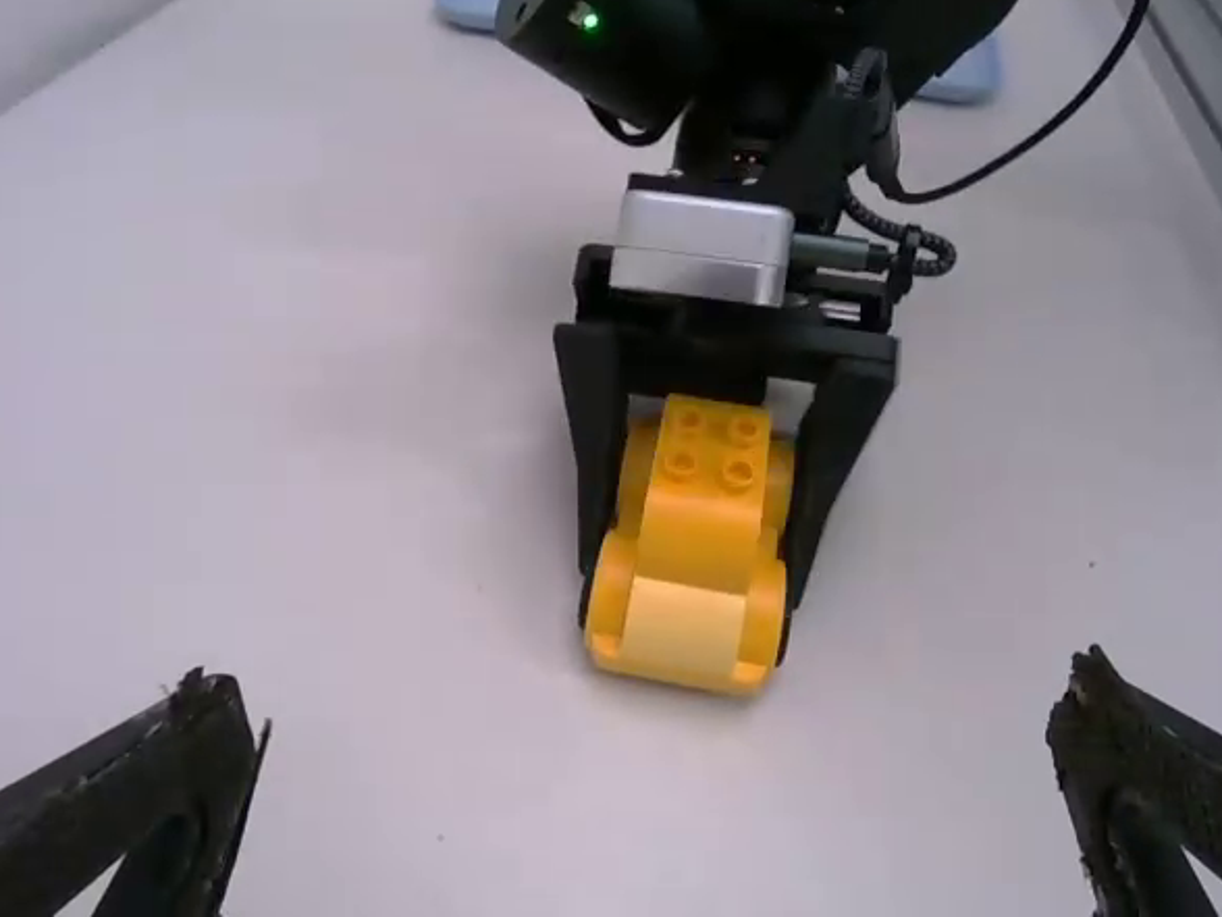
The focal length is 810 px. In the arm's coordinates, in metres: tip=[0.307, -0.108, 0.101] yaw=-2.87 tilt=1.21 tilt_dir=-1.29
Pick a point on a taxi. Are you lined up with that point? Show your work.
Taxi: at (686, 543)
Spot straight below the gripper: below the picture
Gap right in the picture ~ 0.013 m
Gap up in the picture ~ 0.094 m
Picture right, in the arm's axes = (cos(yaw), sin(yaw)) = (cos(-2.87), sin(-2.87)) = (-0.963, -0.268)
Picture up, in the arm's axes = (-sin(yaw), cos(yaw)) = (0.268, -0.963)
Move = gap right * picture right + gap up * picture up = 0.013 * (-0.963, -0.268) + 0.094 * (0.268, -0.963) = (0.013, -0.094) m
Goal = tip + move = (0.307, -0.108) + (0.013, -0.094) = (0.320, -0.202) m
Length of the move = sqrt(0.013**2 + (-0.094)**2) = 0.095 m
Lined up (within 0.02 m)? 0.095 >= 0.02, so no
